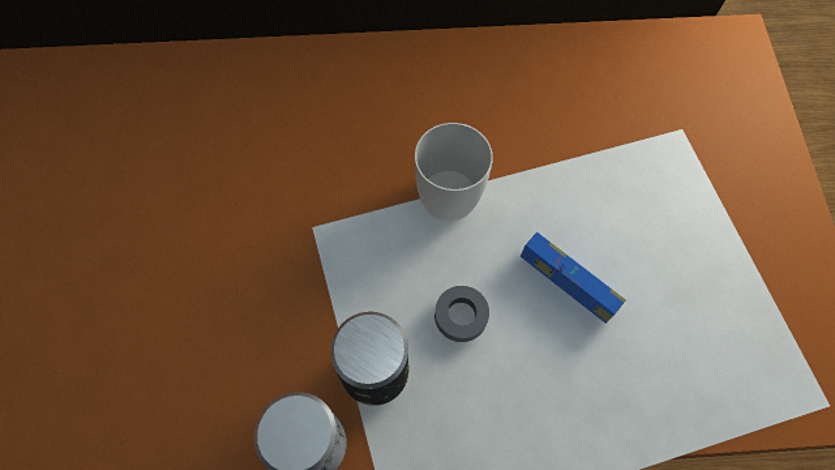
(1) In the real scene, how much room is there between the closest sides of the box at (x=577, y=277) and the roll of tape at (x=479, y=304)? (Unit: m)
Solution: around 0.072 metres
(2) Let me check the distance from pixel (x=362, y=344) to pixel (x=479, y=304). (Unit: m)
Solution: around 0.166 metres
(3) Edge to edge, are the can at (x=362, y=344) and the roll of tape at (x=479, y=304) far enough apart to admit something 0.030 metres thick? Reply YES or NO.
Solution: YES
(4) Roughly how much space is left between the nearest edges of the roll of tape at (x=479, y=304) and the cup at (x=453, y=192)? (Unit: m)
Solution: around 0.083 metres
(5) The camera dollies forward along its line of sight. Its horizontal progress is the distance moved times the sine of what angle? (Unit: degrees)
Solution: around 23 deg
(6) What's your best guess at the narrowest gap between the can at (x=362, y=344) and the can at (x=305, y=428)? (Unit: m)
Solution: around 0.026 metres
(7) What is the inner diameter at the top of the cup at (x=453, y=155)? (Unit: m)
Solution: around 0.081 metres
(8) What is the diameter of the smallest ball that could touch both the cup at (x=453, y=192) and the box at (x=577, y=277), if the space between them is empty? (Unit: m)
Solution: around 0.074 metres
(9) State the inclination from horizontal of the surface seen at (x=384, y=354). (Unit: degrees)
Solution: around 0 deg
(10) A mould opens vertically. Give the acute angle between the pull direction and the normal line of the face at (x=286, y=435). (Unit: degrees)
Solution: around 0 deg
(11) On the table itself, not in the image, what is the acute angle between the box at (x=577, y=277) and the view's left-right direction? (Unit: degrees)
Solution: around 41 deg
